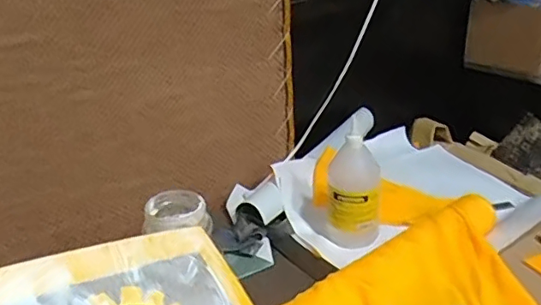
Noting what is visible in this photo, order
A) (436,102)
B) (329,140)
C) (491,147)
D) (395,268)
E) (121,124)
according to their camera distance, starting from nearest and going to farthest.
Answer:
(395,268) < (121,124) < (329,140) < (491,147) < (436,102)

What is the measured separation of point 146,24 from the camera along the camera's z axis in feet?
2.581

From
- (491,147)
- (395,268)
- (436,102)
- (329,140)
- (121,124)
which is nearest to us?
(395,268)

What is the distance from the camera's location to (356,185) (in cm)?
79.3

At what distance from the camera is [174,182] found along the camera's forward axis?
88.1cm

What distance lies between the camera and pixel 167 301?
0.902 feet

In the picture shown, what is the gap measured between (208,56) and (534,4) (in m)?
0.787

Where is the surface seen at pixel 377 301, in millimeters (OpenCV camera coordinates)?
(126, 176, 653)

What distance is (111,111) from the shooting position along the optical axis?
796 mm

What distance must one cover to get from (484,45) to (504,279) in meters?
0.827

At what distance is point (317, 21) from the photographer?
133.4 cm

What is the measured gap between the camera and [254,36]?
0.895m

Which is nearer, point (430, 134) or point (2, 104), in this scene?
point (2, 104)

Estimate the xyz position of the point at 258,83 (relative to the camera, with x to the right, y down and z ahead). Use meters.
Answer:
(-0.019, -0.115, 0.924)

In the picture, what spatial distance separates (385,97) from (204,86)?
2.117 ft

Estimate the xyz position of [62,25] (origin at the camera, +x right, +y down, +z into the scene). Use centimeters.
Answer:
(-27.1, -16.5, 71.6)

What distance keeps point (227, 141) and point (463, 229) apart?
39.5cm

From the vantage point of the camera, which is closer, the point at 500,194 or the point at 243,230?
the point at 243,230

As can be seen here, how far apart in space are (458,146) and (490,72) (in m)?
0.205

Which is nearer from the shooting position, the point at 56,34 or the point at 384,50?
the point at 56,34

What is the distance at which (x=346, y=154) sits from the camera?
0.781 meters

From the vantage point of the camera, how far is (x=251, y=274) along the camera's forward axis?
0.792 meters

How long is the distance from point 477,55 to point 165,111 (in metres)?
0.901
